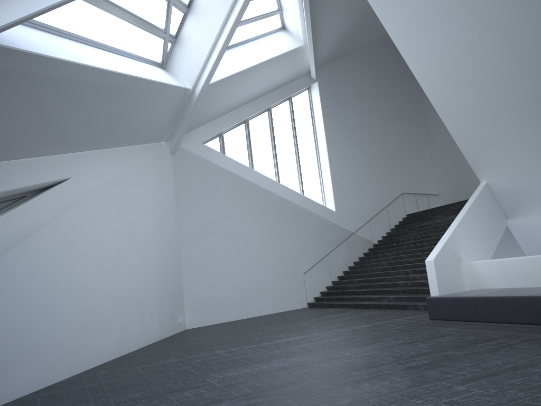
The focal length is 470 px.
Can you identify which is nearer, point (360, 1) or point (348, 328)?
point (348, 328)

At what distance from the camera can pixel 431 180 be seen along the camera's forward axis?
2547 cm

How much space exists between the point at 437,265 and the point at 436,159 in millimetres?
14978

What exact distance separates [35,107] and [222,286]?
9.48m

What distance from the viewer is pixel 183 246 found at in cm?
1489

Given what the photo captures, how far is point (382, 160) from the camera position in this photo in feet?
74.9

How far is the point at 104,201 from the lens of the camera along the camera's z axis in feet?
33.4

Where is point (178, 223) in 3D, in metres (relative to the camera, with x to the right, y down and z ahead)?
(-2.93, 0.65, 14.95)

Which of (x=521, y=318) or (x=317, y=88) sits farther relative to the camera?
(x=317, y=88)

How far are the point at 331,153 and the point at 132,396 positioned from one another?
622 inches

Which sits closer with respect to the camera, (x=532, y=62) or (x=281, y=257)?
(x=532, y=62)

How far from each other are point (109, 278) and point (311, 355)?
4834mm

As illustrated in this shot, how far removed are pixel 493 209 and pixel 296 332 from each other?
9.77 m

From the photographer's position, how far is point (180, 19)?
1271 centimetres

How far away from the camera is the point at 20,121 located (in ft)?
23.7

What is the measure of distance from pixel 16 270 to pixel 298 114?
15.2m

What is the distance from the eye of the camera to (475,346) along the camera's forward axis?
22.0ft

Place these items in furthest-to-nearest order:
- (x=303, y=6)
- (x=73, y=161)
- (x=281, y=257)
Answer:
(x=281, y=257), (x=303, y=6), (x=73, y=161)

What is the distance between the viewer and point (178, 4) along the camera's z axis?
11843 millimetres

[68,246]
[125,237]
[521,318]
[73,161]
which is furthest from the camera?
[125,237]

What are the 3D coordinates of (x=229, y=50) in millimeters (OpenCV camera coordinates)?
(-1390, -5174, 15903)

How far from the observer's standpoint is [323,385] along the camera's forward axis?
5.43 m

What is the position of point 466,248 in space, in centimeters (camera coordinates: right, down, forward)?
(576, 134, 1378)
